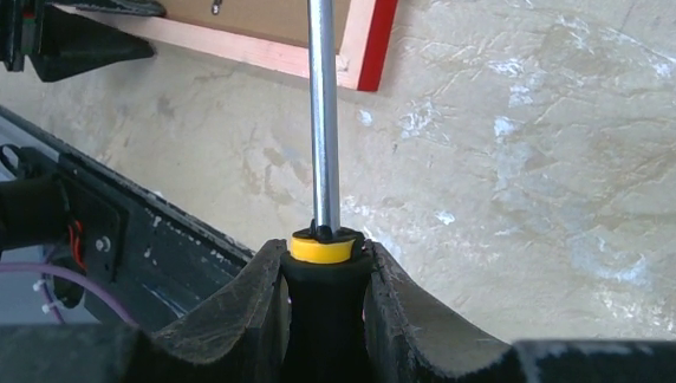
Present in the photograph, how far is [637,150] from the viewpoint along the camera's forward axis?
0.208 meters

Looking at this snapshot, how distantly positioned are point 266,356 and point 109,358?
2.03 inches

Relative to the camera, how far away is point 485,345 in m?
0.076

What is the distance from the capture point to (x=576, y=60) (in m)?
0.218

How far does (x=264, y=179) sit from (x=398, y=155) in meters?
0.102

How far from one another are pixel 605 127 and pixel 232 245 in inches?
9.81

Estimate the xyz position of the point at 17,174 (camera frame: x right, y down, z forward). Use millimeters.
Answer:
(-333, -18, 527)

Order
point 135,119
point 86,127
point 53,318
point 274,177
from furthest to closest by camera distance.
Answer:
point 53,318 > point 86,127 > point 135,119 > point 274,177

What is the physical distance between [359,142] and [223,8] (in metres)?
0.132

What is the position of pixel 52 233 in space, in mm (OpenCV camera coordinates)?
(-261, 38, 467)

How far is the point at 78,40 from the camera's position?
1.163 feet

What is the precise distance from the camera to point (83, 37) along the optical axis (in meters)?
0.359

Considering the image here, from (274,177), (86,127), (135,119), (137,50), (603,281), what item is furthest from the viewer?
(86,127)

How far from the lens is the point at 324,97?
118 mm

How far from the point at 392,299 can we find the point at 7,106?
1.994 feet

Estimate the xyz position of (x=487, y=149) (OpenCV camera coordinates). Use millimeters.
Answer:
(72, -20, 245)

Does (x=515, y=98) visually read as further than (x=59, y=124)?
No

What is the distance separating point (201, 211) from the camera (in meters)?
0.376

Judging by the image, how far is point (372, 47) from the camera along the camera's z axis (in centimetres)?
26.2

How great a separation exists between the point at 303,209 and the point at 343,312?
0.204 meters

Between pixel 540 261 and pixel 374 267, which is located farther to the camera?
pixel 540 261

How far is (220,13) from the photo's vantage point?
33.0cm

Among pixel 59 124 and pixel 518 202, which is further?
pixel 59 124
